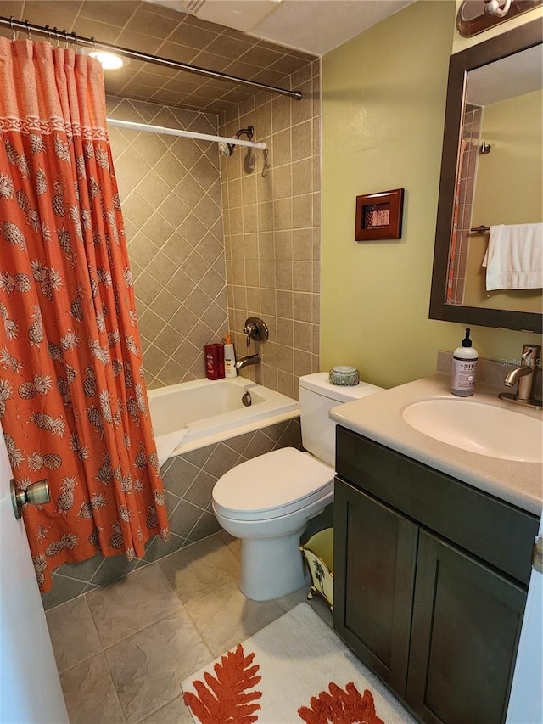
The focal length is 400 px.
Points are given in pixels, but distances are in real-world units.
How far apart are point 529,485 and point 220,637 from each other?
4.13 ft

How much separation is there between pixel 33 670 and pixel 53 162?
139 centimetres

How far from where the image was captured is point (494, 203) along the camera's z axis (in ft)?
3.95

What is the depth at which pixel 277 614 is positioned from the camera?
1.56 metres

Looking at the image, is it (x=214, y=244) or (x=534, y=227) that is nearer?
(x=534, y=227)

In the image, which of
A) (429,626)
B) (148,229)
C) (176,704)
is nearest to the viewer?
(429,626)

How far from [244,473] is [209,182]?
1838 millimetres

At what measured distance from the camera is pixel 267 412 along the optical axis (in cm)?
213

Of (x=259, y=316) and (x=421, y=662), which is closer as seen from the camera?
(x=421, y=662)

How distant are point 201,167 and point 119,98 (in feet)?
1.80

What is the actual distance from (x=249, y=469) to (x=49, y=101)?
4.88ft

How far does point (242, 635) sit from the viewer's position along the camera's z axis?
4.86ft

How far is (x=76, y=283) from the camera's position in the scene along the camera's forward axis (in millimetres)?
1393

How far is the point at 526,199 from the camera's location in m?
1.13

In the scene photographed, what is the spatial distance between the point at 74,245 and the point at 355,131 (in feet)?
3.93

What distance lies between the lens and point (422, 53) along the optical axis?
4.43 ft

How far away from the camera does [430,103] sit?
1356mm

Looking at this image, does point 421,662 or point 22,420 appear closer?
point 421,662

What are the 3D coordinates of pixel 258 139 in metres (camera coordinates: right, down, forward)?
(-0.07, -1.22, 2.17)

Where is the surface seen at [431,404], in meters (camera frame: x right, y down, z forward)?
(0.51, 0.14, 1.26)

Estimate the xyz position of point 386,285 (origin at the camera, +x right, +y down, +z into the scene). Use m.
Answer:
(0.47, -0.32, 1.63)

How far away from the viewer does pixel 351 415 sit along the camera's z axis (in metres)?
1.14

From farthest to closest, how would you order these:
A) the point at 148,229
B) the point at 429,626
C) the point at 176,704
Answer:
the point at 148,229, the point at 176,704, the point at 429,626
